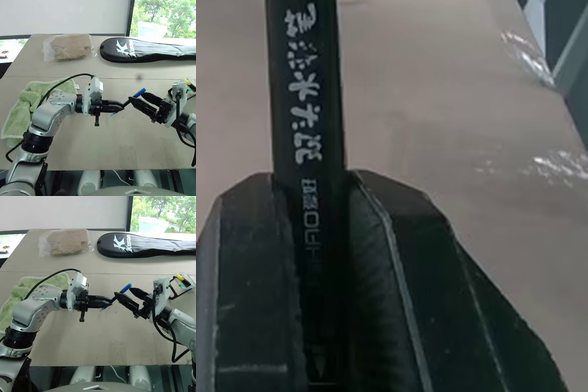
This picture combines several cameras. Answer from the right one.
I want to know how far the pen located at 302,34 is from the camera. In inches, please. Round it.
~3 in.
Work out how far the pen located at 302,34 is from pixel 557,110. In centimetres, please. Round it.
~29 cm.
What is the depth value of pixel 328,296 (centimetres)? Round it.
~9 cm.
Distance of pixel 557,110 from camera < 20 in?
Yes.
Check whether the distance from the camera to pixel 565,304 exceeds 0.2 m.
Yes.
